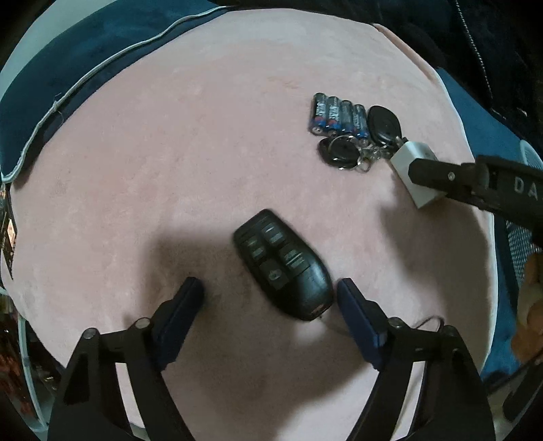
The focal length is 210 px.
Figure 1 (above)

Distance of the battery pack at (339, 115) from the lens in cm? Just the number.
14.8
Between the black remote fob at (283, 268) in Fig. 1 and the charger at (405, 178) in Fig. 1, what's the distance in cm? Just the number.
11.5
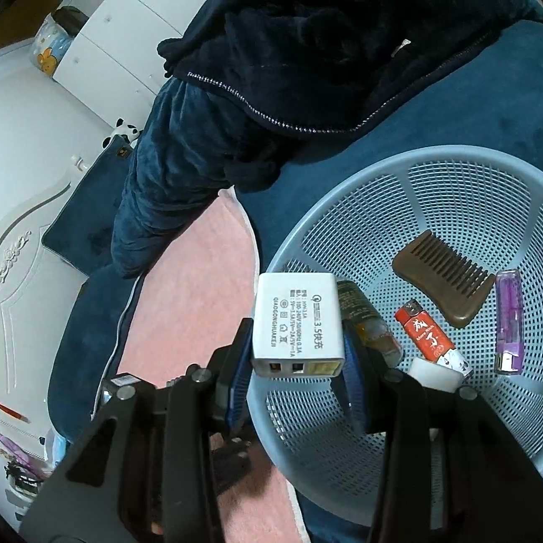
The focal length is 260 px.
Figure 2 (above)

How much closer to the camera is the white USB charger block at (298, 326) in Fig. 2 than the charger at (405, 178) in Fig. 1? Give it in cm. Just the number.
2.4
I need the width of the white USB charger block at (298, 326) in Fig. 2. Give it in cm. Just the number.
3.8
